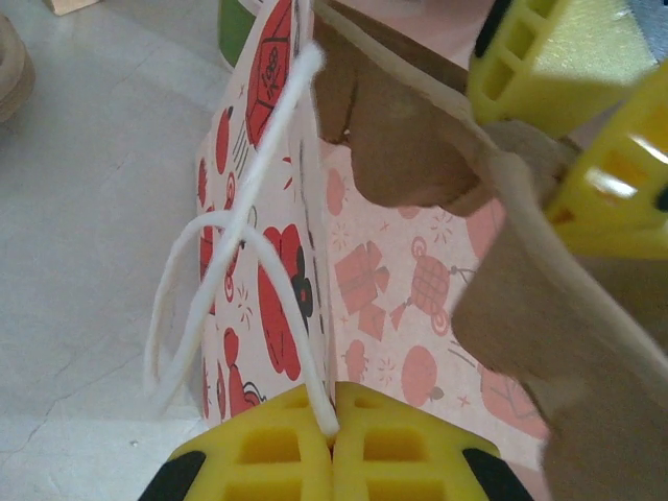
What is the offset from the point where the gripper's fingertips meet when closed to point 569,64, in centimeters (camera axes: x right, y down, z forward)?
(6.4, -8.5, 1.6)

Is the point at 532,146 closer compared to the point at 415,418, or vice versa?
the point at 415,418

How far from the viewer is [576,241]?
102 mm

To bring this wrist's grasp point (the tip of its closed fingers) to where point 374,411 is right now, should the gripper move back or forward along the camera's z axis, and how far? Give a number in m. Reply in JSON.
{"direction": "back", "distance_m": 0.017}

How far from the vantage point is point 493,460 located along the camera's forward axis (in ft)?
0.20

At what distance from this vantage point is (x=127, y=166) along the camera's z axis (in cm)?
31.3

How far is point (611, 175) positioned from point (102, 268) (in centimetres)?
30.9

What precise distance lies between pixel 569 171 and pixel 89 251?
0.999 ft

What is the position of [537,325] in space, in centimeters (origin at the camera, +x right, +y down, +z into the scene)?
(4.1, 1.4, 8.0)

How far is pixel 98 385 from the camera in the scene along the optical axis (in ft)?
0.94

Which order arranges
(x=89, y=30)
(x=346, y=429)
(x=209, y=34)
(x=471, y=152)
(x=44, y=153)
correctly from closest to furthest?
1. (x=346, y=429)
2. (x=471, y=152)
3. (x=44, y=153)
4. (x=89, y=30)
5. (x=209, y=34)

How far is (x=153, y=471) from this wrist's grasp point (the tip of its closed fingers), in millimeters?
266

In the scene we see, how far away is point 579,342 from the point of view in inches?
2.87

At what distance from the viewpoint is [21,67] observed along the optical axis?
0.808 feet

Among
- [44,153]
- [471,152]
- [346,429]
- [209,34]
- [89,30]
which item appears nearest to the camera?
[346,429]

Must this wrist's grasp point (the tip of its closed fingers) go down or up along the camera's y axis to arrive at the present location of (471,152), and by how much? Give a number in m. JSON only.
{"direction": "up", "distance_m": 0.059}

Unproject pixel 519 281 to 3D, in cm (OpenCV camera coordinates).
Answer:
(3.8, 0.6, 8.0)

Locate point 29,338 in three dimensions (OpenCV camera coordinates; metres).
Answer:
(-0.202, 0.059, 0.275)

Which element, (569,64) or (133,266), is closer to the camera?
(569,64)

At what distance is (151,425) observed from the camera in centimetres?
29.6

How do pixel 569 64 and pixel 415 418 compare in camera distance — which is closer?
pixel 415 418

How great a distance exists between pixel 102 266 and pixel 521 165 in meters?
0.29

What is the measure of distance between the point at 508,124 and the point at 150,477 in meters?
0.32

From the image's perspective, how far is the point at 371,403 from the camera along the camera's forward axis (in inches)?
3.15

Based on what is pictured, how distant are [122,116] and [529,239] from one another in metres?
0.33

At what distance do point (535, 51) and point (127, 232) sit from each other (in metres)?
0.29

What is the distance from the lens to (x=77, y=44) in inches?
12.23
